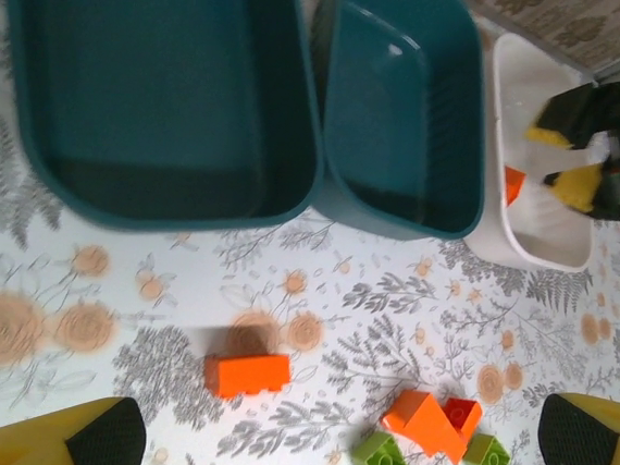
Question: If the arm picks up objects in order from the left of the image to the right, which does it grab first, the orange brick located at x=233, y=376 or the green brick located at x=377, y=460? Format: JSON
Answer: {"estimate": "the orange brick"}

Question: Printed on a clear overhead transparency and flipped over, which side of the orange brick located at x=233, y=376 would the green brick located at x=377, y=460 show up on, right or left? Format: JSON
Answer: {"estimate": "left"}

